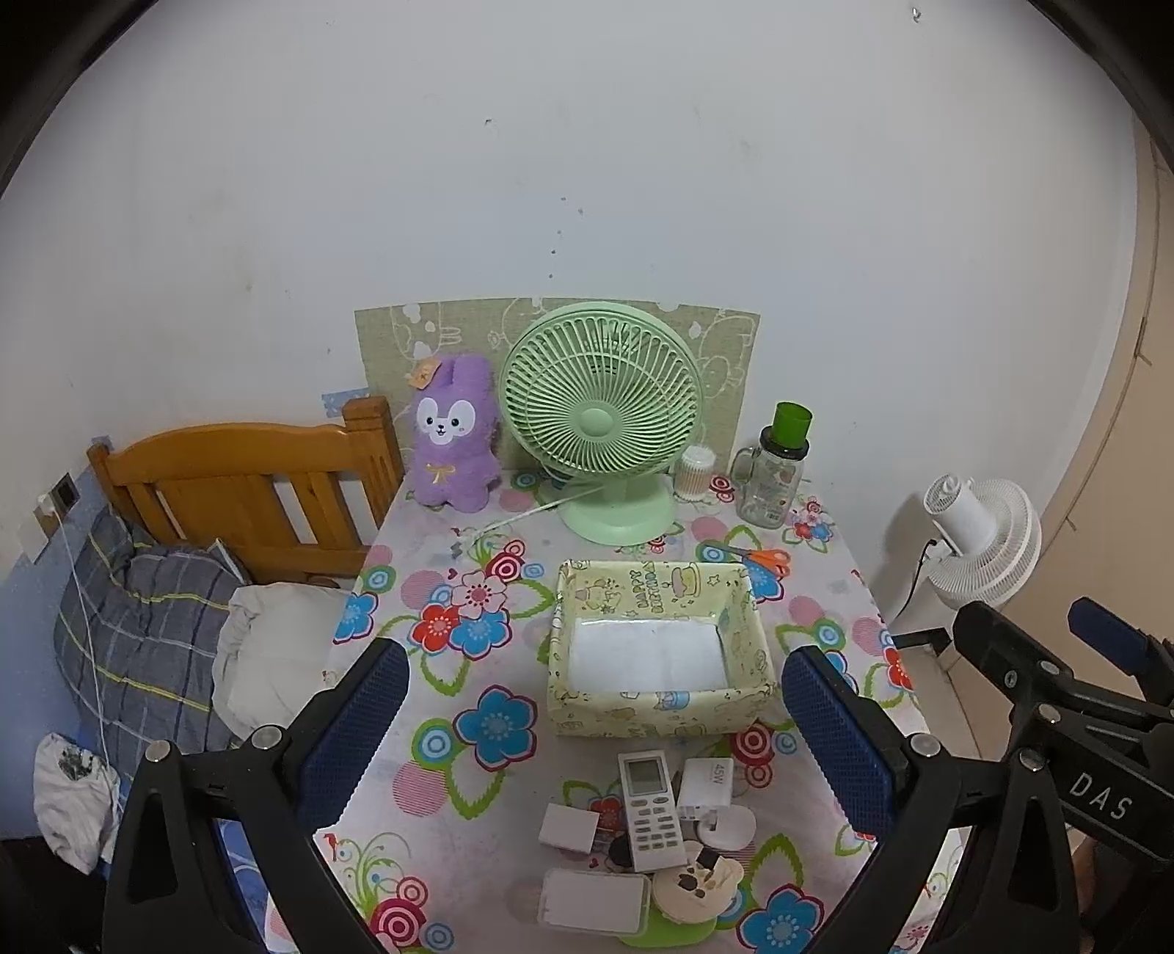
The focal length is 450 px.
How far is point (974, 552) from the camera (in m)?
0.630
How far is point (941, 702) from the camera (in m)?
1.085
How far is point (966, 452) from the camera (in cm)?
72.5
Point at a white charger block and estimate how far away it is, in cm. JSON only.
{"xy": [569, 826], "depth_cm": 31.5}
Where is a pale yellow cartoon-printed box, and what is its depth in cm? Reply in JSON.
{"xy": [715, 594], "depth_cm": 47.4}
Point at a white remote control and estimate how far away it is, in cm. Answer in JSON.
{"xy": [654, 826], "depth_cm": 31.1}
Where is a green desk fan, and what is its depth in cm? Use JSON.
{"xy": [601, 385], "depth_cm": 41.7}
